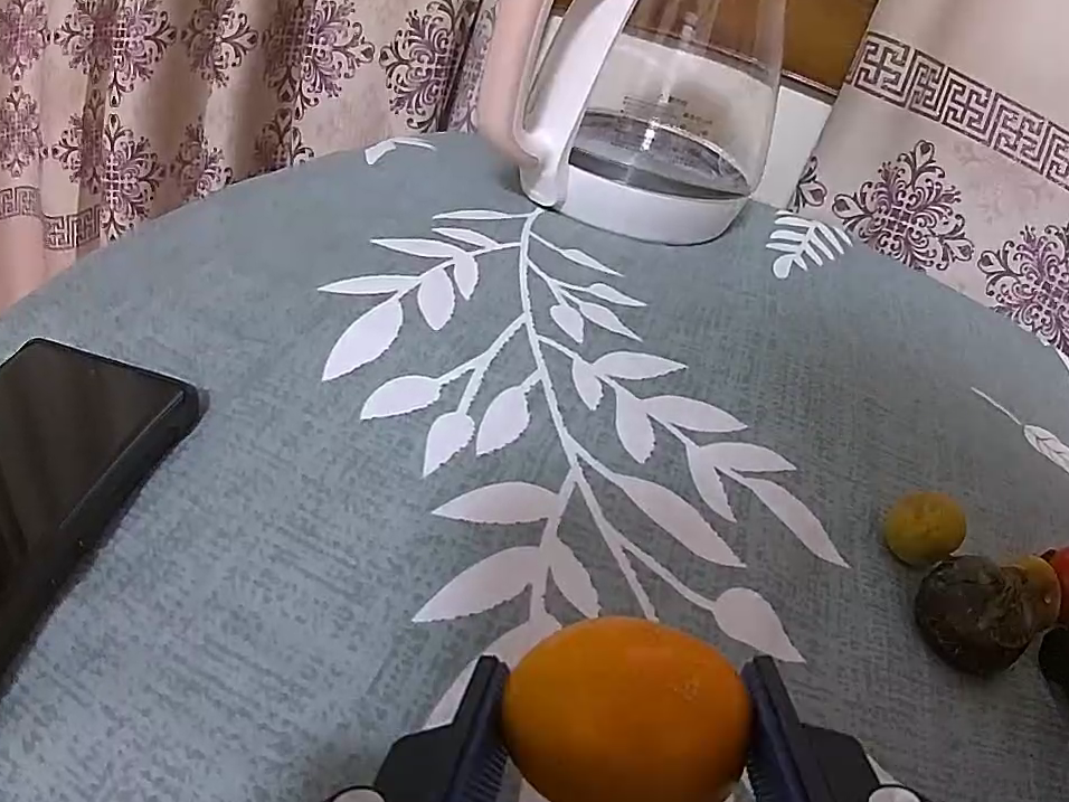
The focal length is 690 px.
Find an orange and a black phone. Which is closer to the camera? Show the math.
Orange: pixel (624, 718), depth ~ 9.6 cm
Black phone: pixel (58, 431), depth ~ 14.0 cm
Comparison: 9.6 < 14.0
Closer: orange
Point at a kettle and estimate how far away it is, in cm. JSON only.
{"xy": [642, 122], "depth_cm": 34.7}
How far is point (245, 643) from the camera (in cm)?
13.1
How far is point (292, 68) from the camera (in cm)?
51.4
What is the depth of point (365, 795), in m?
0.076
